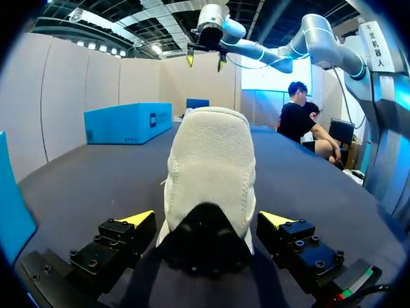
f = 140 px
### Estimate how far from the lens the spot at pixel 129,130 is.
43.7 centimeters

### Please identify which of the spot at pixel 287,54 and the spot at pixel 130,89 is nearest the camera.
the spot at pixel 287,54

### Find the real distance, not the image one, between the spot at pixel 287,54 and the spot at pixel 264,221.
83.1 centimeters

